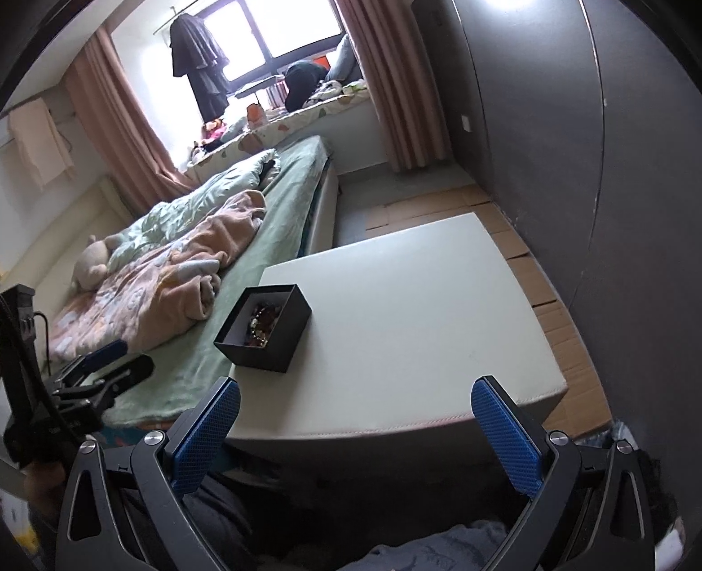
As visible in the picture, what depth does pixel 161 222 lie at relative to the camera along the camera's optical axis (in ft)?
3.59

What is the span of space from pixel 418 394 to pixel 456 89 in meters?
1.51

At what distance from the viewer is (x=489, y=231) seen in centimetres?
108.5

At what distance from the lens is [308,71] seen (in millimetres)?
1662

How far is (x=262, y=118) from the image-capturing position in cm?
167.3

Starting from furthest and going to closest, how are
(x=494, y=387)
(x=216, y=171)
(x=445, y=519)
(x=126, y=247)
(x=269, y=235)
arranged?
(x=216, y=171) → (x=126, y=247) → (x=269, y=235) → (x=445, y=519) → (x=494, y=387)

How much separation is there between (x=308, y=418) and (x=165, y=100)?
9.142 ft

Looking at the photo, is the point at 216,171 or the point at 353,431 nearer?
the point at 353,431

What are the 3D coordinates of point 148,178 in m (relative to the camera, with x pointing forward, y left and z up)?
(1.668, 1.627, 0.889)

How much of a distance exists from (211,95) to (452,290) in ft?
7.95

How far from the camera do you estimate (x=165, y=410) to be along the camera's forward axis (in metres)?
0.37

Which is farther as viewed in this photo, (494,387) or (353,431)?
(353,431)

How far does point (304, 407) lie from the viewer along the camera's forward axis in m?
0.31

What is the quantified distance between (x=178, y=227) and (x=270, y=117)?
3.982ft

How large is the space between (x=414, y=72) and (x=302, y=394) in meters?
1.76

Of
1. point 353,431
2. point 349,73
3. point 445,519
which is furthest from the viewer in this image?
point 349,73

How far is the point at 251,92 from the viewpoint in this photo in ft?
5.03

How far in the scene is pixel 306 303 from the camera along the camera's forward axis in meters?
0.41

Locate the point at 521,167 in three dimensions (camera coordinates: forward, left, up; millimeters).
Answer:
(798, -610, 436)

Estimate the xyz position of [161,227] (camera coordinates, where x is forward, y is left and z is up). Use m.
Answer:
(1.086, 0.910, 0.290)

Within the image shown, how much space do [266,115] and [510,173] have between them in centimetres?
165.0

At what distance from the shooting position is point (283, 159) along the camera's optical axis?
1.38 m

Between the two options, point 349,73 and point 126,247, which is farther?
point 349,73
